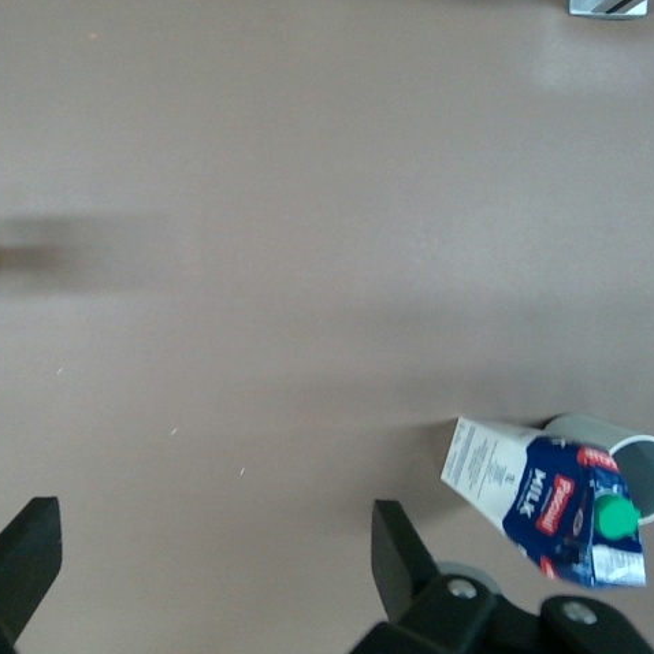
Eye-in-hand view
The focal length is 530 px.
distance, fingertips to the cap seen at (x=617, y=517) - 36.7 centimeters
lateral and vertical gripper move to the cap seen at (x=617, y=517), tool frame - right: 28.1 centimeters; down: 9.4 centimeters
